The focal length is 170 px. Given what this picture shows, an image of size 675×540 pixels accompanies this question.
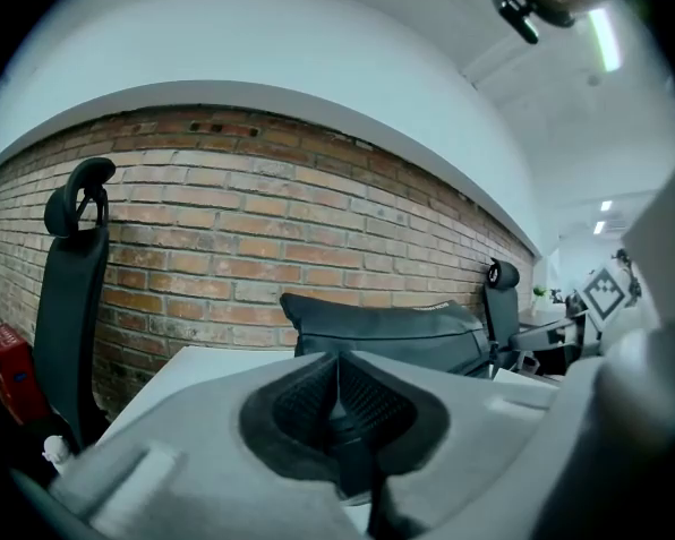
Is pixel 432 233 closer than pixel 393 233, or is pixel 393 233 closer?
pixel 393 233

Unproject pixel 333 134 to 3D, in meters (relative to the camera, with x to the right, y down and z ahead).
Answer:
(-0.015, -0.460, 0.489)

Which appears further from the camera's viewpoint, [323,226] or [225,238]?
[323,226]

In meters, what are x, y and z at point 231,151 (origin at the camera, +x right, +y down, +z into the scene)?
(-0.300, -0.338, 0.382)

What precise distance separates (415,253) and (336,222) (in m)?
0.325

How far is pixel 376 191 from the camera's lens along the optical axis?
1.803ft

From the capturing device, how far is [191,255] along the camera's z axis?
14.00 inches

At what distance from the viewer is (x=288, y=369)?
0.274ft

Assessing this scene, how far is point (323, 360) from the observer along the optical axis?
3.82 inches

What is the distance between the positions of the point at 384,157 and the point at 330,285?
513 millimetres

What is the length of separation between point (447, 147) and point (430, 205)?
244mm

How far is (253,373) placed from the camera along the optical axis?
0.254ft

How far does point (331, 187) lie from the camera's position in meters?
0.491

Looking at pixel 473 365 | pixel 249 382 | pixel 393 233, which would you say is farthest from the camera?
pixel 393 233

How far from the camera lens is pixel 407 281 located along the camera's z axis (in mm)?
595

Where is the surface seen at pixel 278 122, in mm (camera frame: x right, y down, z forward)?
(-188, -463, 424)

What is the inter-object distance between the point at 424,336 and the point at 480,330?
0.434ft

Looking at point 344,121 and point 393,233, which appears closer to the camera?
point 344,121

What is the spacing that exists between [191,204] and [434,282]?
866mm

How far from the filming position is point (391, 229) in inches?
22.41

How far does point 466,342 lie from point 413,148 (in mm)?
598

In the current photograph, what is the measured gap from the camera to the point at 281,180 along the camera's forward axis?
17.23 inches

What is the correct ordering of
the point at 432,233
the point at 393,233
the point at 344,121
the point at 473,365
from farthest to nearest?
the point at 432,233
the point at 393,233
the point at 344,121
the point at 473,365
